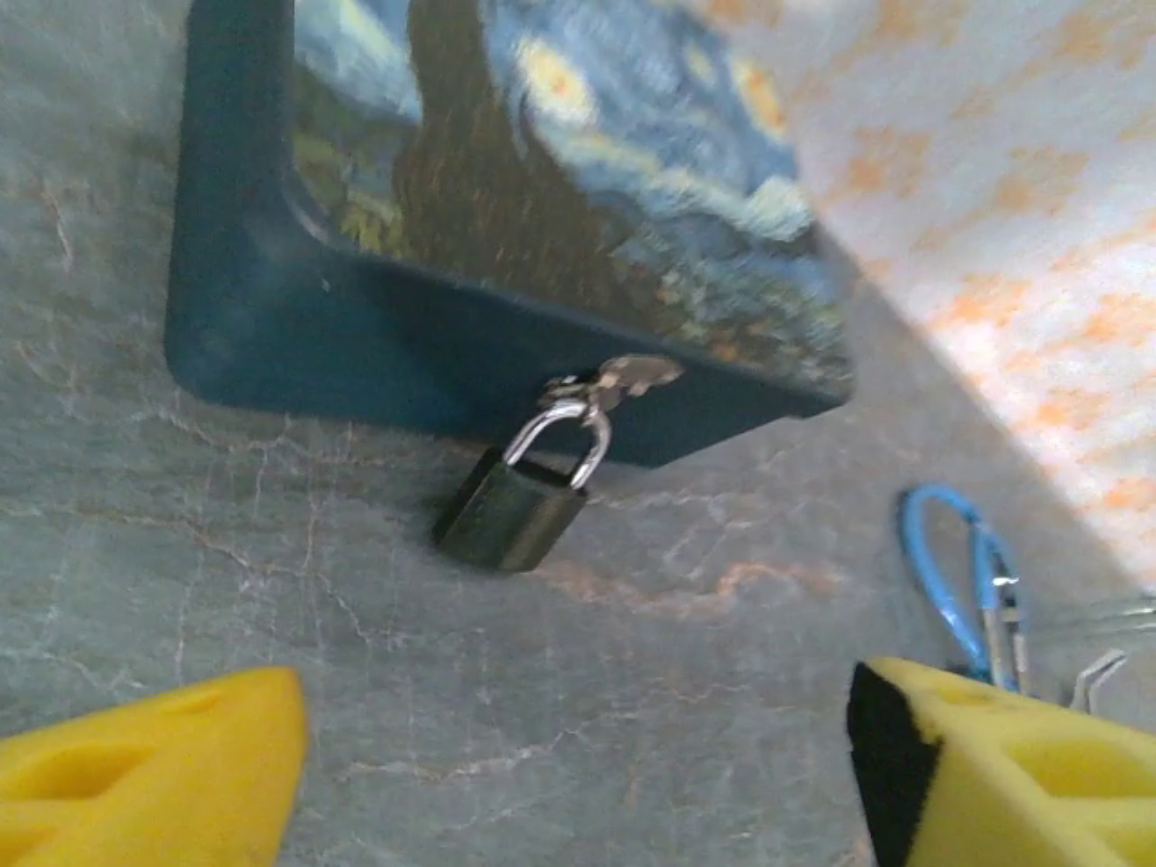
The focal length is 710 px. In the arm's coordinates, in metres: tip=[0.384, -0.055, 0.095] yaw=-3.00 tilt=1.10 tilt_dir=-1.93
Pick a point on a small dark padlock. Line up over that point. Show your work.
Small dark padlock: at (512, 510)
Spot straight below the gripper: (307, 729)
Offset right in the image ≈ 0.034 m
Offset up in the image ≈ 0.051 m
Image right, in the arm's axes = (cos(yaw), sin(yaw)) = (cos(-3.00), sin(-3.00)) = (-0.990, -0.141)
Image up, in the arm's axes = (-sin(yaw), cos(yaw)) = (0.141, -0.990)
Move = offset right × image right + offset up × image up = 0.034 × (-0.990, -0.141) + 0.051 × (0.141, -0.990) = (-0.026, -0.055) m
Goal = tip + move = (0.384, -0.055) + (-0.026, -0.055) = (0.358, -0.110) m
Distance to move = √((-0.026)² + (-0.055)²) = 0.061 m
Already lined up (within 0.02 m)? 0.061 ≥ 0.02, so no
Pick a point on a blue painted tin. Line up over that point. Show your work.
Blue painted tin: at (542, 163)
Spot straight below the gripper: (307, 729)
Offset right in the image ≈ 0.000 m
Offset up in the image ≈ 0.103 m
Image right, in the arm's axes = (cos(yaw), sin(yaw)) = (cos(-3.00), sin(-3.00)) = (-0.990, -0.141)
Image up, in the arm's axes = (-sin(yaw), cos(yaw)) = (0.141, -0.990)
Move = offset right × image right + offset up × image up = 0.000 × (-0.990, -0.141) + 0.103 × (0.141, -0.990) = (0.015, -0.102) m
Goal = tip + move = (0.384, -0.055) + (0.015, -0.102) = (0.399, -0.157) m
Distance to move = √(0.015² + (-0.102)²) = 0.103 m
Already lined up (within 0.02 m)? 0.103 ≥ 0.02, so no
